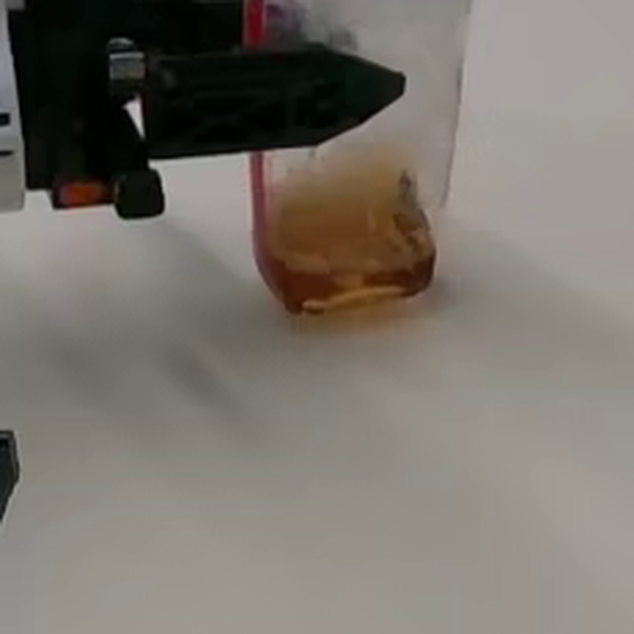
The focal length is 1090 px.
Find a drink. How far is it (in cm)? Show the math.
Position in the image: (344, 240)
Endpoints: (259, 255), (426, 222)
Span in the image = √((426 − 259)² + (255 − 222)²) = 170 px
Real span ≈ 5.4 cm
Distance from the camera = focal length × real span / span in the image = 1090 × 5.4 / 170 = 34.6 cm
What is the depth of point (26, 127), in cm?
28.5
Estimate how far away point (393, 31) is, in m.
0.298
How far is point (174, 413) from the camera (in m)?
0.320
